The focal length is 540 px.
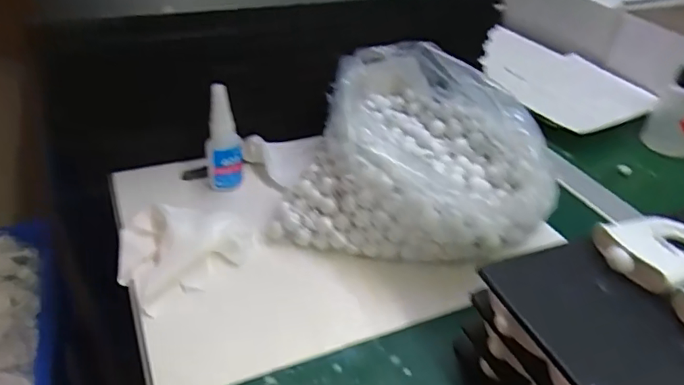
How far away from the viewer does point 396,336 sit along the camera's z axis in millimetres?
406

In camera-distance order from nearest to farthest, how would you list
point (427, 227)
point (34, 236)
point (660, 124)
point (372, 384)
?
point (372, 384), point (427, 227), point (660, 124), point (34, 236)

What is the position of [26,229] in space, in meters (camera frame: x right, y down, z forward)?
(-0.526, 0.061, 0.896)

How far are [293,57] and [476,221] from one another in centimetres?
27.6

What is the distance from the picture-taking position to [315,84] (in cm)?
66.1

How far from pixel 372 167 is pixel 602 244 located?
179 millimetres

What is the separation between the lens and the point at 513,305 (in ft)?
1.083

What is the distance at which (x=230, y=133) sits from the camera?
1.672 ft

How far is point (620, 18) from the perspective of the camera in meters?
0.790

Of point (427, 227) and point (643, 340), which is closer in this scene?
point (643, 340)

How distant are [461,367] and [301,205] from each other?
0.190 metres

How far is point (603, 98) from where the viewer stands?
0.840 m

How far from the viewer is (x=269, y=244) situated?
18.75 inches

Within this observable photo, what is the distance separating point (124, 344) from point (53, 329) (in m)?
0.124

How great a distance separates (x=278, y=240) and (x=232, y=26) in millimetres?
207

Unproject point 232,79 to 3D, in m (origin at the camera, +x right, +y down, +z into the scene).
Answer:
(-0.128, -0.132, 0.628)

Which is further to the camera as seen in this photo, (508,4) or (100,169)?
(100,169)

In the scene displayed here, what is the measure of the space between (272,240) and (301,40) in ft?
0.676

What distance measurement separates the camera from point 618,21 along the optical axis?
31.25 inches

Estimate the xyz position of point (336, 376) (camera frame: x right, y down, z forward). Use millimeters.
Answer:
(-4, 129, 376)

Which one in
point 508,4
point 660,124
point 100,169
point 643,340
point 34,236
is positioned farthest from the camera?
point 100,169

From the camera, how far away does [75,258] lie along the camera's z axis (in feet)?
3.096

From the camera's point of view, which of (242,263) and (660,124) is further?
(660,124)
